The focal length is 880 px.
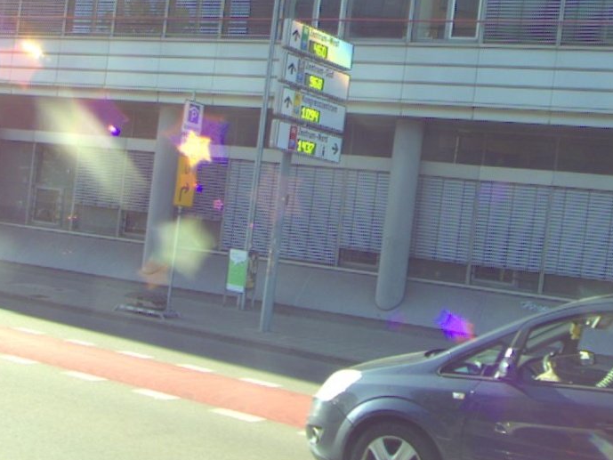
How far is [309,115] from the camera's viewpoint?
51.3ft

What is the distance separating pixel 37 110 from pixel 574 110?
1412 centimetres

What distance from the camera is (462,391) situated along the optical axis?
529 centimetres

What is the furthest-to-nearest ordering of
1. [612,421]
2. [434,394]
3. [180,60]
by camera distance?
[180,60]
[434,394]
[612,421]

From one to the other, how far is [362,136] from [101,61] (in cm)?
665

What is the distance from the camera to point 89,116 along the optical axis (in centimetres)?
2299

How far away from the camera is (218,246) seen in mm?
21076

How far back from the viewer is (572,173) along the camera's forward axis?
1784 centimetres

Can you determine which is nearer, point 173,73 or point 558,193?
point 558,193

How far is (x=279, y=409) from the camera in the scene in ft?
29.1

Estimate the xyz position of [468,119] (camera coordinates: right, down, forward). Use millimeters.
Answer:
(3240, -2119, 17729)

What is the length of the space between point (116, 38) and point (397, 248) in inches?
341

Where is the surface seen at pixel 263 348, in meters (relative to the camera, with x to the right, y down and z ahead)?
(-0.70, 1.87, 14.28)

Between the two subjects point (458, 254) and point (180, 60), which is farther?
point (180, 60)

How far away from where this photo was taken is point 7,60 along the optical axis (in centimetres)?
2250

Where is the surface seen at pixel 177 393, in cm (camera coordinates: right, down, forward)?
(-133, 163, 898)

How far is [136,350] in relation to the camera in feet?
40.1

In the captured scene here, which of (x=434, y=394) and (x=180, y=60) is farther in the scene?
(x=180, y=60)

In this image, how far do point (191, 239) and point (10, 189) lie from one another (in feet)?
19.8

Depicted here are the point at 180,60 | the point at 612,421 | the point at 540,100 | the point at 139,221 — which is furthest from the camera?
the point at 139,221

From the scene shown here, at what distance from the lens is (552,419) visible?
4.96m

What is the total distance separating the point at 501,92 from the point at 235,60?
19.8 ft

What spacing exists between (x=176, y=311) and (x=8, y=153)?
375 inches
